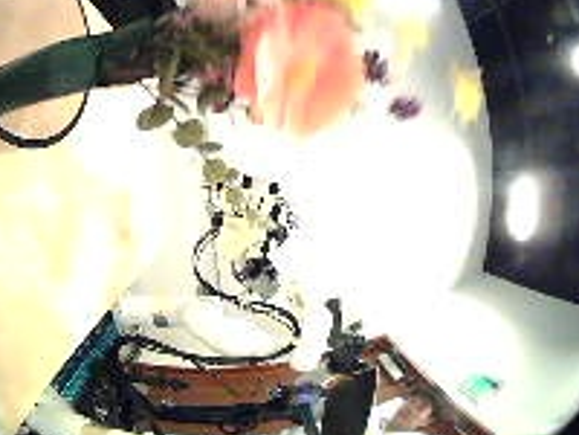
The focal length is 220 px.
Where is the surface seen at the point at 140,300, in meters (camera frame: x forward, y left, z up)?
(0.578, 0.431, -0.277)

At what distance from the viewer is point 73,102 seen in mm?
280

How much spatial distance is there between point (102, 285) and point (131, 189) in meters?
0.324

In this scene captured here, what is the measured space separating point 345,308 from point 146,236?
155.4cm

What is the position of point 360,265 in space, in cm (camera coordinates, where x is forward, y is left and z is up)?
(166.6, -52.9, -37.5)

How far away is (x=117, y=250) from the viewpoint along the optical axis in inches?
20.48

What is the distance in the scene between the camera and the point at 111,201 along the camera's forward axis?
19.28 inches

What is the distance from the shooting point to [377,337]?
176.5 cm

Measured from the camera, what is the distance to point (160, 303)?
1.912ft

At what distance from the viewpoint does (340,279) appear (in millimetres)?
1664

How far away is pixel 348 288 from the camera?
170.5cm

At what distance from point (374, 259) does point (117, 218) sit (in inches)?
64.92

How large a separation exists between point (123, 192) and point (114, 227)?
11.5cm

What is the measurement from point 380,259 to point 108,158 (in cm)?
178.1

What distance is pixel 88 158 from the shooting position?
1.221 feet

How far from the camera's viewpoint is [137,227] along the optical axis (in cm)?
65.6

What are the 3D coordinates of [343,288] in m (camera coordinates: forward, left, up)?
(1.692, -0.404, -0.553)
